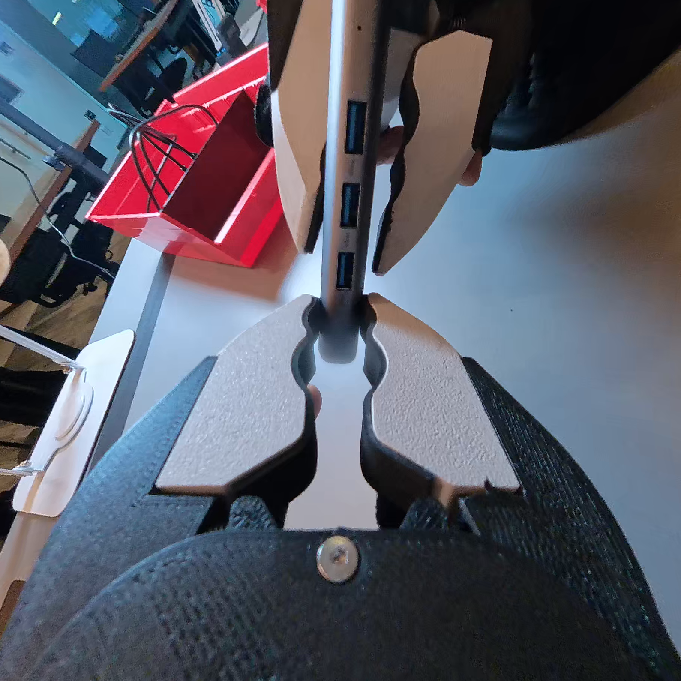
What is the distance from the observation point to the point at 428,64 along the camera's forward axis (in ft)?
0.389

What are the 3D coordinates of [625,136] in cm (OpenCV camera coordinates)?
(16.9, -12.2, 19.9)

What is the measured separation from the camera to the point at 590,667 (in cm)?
4.3

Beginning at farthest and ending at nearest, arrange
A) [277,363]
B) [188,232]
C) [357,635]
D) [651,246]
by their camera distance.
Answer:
[188,232] > [651,246] > [277,363] > [357,635]

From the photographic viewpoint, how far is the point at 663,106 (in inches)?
7.58

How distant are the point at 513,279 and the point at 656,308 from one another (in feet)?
0.216

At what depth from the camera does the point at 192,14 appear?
10.011ft

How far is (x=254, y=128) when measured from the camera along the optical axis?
41.3cm

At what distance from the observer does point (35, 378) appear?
173.8 centimetres

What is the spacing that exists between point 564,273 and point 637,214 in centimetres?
4.6

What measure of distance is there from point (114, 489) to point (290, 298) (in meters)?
0.258

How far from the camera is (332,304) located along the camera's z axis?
0.117 meters

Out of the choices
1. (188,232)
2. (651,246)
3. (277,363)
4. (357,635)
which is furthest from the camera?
(188,232)

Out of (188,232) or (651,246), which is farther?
(188,232)

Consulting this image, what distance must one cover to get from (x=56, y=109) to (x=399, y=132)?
6579 mm

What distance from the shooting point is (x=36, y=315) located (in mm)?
3495

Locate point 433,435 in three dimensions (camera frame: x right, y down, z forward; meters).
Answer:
(0.020, 0.020, 0.074)

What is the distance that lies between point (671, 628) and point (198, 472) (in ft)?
0.555

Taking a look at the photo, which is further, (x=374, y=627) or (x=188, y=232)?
(x=188, y=232)

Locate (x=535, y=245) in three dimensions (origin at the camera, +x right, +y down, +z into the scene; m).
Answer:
(0.117, -0.058, 0.204)

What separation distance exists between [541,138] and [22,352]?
4.100 m

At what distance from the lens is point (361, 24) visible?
78 millimetres
